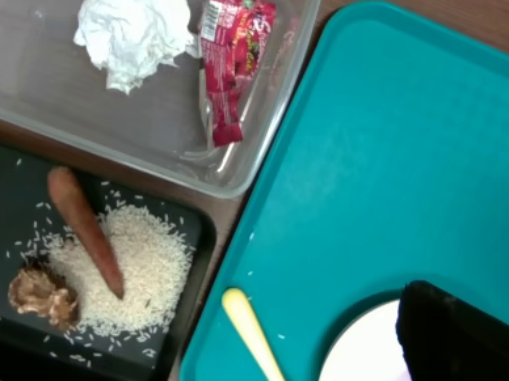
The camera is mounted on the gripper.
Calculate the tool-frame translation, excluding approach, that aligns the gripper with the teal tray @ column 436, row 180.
right 22.3 centimetres and down 13.0 centimetres
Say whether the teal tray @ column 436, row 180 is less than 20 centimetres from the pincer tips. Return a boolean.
false
